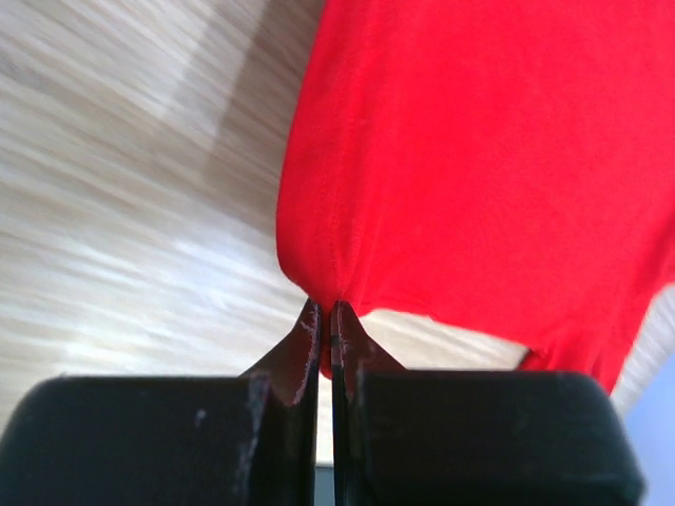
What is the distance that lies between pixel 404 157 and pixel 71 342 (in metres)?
0.177

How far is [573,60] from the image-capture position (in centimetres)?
23.4

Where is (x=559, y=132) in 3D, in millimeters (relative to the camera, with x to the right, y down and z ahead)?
(138, -77, 256)

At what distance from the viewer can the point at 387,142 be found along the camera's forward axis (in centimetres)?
20.5

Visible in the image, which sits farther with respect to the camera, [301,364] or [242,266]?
[242,266]

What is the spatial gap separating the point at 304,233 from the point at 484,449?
0.154 m

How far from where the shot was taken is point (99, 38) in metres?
0.138

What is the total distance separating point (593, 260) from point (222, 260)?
0.996 ft

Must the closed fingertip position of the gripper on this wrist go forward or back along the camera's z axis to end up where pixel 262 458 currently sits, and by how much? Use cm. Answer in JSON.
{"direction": "back", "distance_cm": 11.4}

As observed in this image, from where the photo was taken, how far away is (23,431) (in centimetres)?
3.1

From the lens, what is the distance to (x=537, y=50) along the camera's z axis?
219 mm

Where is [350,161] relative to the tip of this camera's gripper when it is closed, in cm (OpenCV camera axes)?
(0.9, -6.2, 4.6)

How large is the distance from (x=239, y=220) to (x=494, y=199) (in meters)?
0.158

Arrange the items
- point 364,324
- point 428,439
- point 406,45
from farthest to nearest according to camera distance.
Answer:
1. point 364,324
2. point 406,45
3. point 428,439

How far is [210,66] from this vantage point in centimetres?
15.8

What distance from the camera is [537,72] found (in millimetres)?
226

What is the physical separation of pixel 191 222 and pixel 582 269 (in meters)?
0.311

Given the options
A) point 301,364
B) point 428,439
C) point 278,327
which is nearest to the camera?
point 428,439

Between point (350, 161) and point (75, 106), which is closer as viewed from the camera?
point (75, 106)

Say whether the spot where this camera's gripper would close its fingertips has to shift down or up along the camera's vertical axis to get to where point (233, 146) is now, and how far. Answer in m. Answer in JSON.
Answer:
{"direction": "up", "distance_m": 0.065}

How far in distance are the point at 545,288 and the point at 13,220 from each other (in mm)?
338

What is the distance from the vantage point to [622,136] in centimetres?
28.7

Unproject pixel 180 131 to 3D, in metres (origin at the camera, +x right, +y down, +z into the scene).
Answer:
(-0.062, -0.049, 0.163)

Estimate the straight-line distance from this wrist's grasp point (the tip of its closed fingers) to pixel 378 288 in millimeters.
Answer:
101

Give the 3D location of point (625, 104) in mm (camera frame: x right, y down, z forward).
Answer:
(192, -101, 273)

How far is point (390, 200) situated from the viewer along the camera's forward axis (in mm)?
222

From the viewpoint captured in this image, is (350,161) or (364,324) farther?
(364,324)
